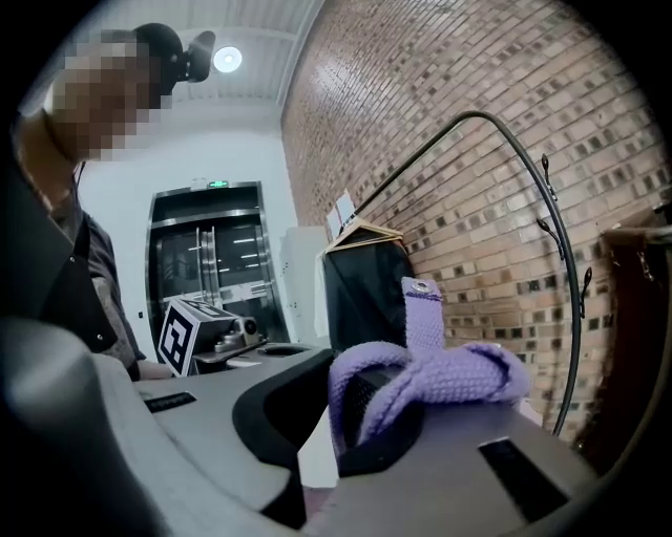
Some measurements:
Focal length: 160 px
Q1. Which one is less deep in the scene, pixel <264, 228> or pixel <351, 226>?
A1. Pixel <351, 226>

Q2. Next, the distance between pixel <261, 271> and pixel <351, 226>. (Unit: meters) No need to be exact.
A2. 1.9 metres

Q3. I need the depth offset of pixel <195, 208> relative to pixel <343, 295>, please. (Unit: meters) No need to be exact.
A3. 1.2 metres

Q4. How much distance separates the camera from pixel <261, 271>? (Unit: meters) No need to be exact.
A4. 2.3 metres

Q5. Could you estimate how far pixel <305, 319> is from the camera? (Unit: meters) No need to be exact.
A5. 1.5 metres

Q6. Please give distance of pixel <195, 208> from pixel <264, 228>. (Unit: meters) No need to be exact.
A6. 1.2 metres

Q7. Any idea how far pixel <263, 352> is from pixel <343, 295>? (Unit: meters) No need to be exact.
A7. 0.6 metres

